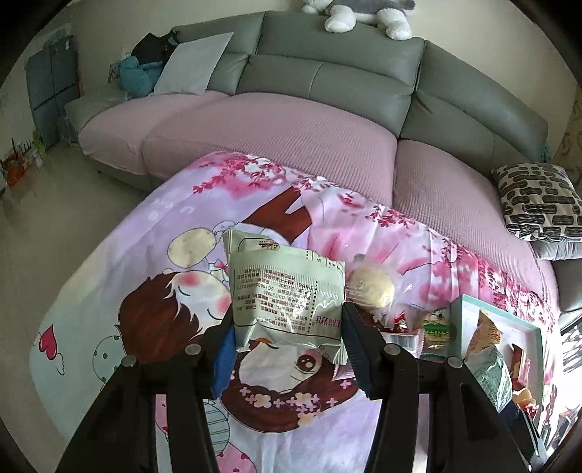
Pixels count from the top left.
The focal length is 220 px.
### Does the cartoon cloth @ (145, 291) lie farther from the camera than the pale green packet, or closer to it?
Farther.

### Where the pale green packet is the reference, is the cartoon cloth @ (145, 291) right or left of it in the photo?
Left.

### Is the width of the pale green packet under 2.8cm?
No.

